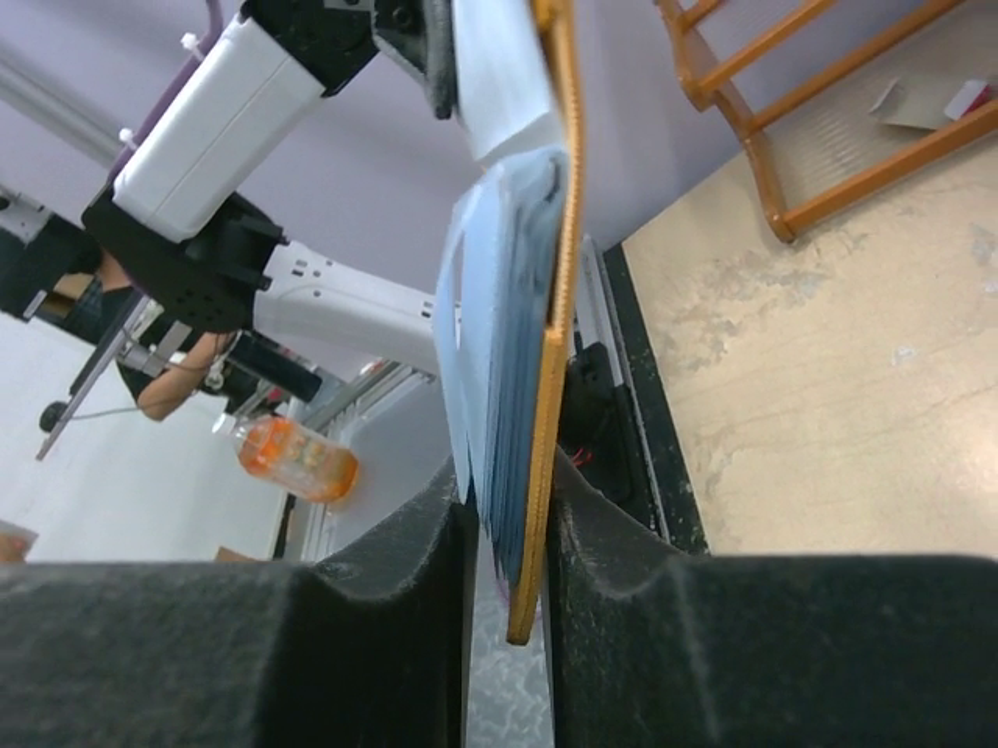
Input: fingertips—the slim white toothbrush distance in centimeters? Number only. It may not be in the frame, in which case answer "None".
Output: None
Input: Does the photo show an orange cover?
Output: yep
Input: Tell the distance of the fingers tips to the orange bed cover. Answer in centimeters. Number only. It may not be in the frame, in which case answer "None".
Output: None
